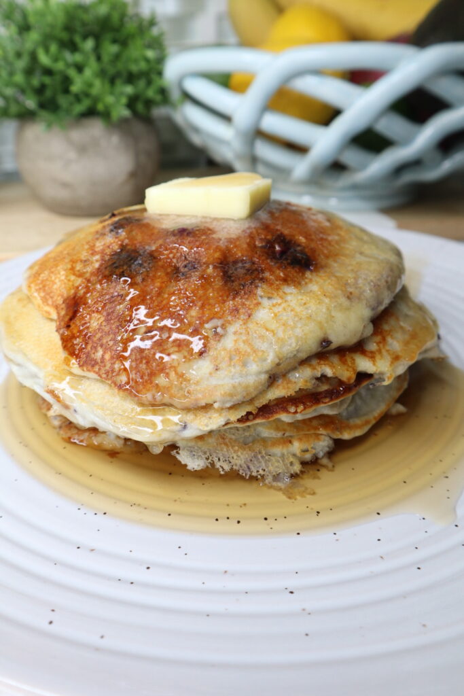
The length of the pancake located at (210, 298) is what?
A) 3.8 centimetres B) 11.0 centimetres C) 2.3 centimetres D) 6.5 centimetres
B
Let me know the length of the pat of butter located at (210, 196).
A) 4.1 centimetres B) 6.9 centimetres C) 11.5 centimetres D) 19.1 centimetres
A
